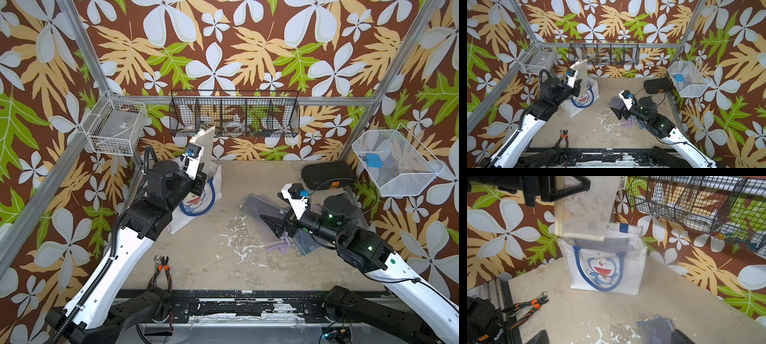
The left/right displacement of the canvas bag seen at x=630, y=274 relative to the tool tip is 80 mm to the right.
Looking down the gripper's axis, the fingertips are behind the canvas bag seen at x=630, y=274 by 362 mm.
